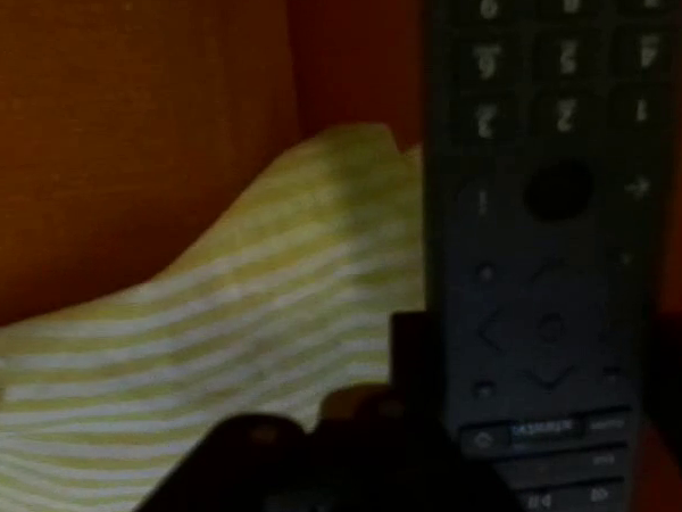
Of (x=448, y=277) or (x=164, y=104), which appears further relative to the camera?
(x=164, y=104)

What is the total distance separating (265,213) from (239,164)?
14mm

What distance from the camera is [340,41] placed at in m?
0.398

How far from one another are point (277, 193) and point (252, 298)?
2.8 cm

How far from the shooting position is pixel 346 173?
229mm

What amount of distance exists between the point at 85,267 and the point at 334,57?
0.223 metres

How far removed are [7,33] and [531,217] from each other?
0.119 meters

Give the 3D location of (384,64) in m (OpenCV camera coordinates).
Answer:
(0.021, -0.093, 0.404)

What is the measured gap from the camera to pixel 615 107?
136 mm

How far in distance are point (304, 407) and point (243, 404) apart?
20 mm

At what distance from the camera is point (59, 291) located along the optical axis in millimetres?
215

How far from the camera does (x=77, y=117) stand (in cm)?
19.4

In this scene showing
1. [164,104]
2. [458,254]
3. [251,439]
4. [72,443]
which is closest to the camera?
[251,439]

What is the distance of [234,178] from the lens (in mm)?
213

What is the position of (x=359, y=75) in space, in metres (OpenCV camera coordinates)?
(0.009, -0.088, 0.407)

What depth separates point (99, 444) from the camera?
21.9 centimetres

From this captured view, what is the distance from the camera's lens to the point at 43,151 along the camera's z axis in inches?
7.78

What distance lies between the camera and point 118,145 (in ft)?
0.650

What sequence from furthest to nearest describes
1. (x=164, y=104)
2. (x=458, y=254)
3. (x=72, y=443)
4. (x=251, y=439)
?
(x=72, y=443) > (x=164, y=104) > (x=458, y=254) > (x=251, y=439)

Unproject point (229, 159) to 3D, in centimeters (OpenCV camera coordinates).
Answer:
(-2.8, -2.4, 21.0)

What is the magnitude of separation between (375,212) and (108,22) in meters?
0.084

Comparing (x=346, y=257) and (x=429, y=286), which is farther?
(x=346, y=257)

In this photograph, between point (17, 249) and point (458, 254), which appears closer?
point (458, 254)
